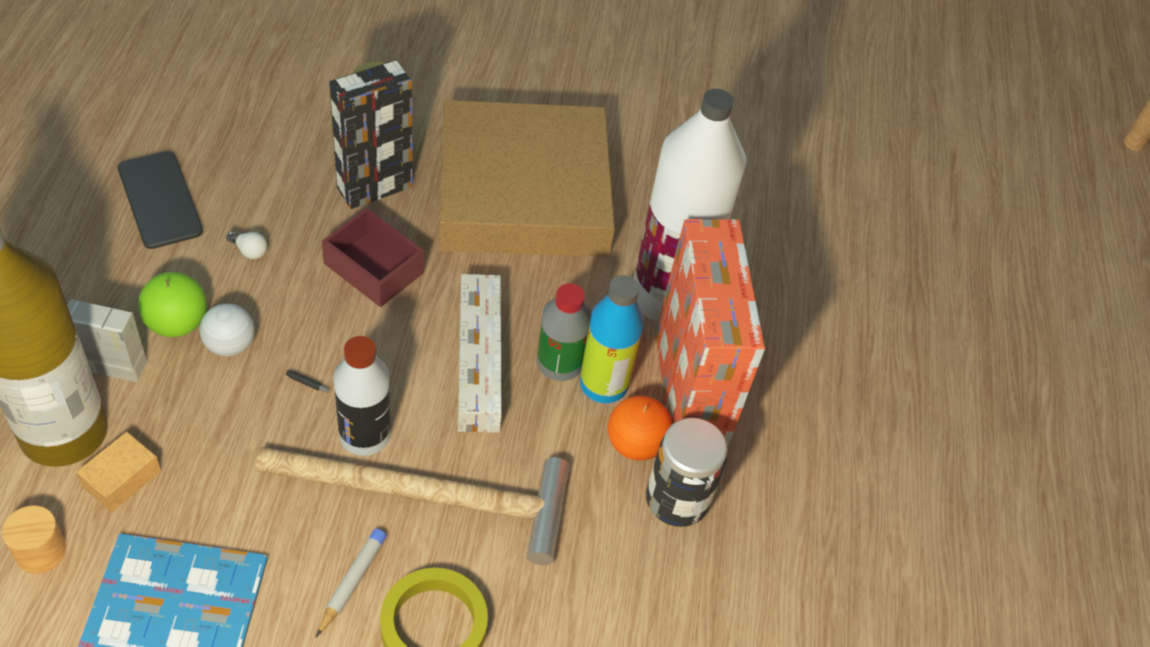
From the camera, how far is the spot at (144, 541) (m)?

The spot at (144, 541) is at a depth of 1.23 m.

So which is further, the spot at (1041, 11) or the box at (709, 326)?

Of the spot at (1041, 11) and the box at (709, 326), the one sitting further away is the spot at (1041, 11).

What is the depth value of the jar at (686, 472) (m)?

The camera depth at the jar at (686, 472) is 1.23 m.

